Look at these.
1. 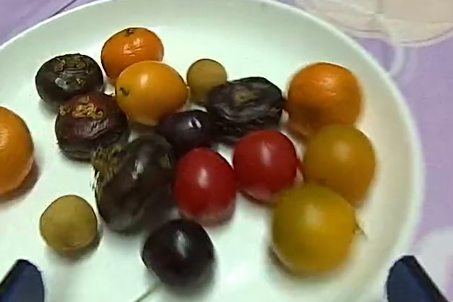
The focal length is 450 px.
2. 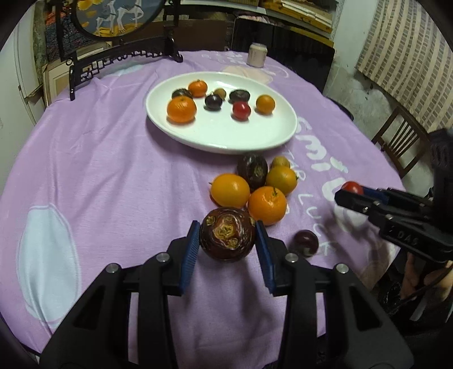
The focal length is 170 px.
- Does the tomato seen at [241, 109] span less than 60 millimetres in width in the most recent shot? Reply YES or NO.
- YES
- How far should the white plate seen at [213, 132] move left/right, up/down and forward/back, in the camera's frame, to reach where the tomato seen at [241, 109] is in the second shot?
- right by 44 millimetres, up by 44 millimetres, forward by 16 millimetres
